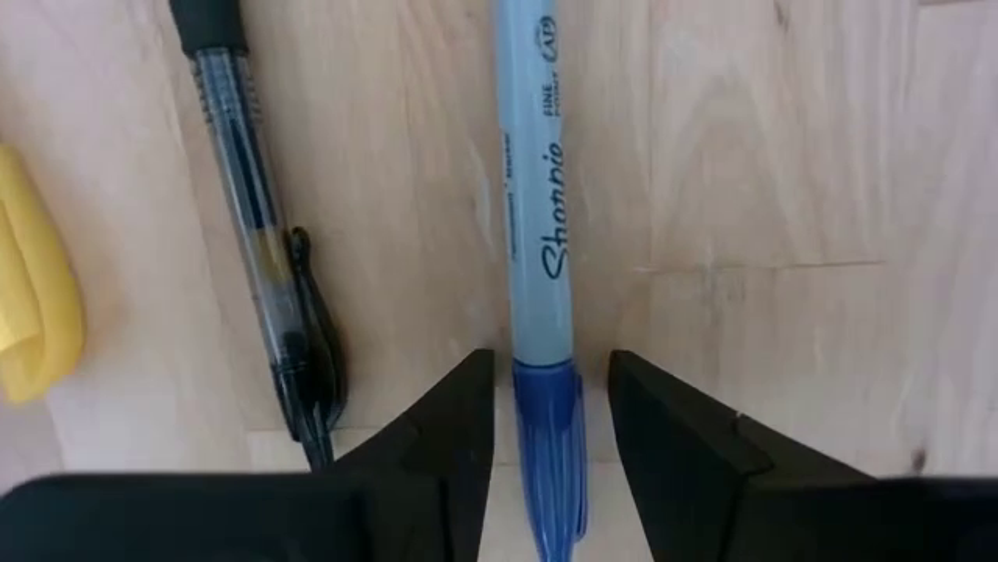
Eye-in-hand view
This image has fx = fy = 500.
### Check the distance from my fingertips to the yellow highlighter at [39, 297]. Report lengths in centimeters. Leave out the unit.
10.7

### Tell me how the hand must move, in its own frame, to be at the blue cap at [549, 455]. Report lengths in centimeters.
0.1 to the left, 0.9 down, 1.7 back

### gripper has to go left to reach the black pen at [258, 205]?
Yep.

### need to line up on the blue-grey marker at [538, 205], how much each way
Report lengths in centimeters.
0.4 to the left, 3.9 up

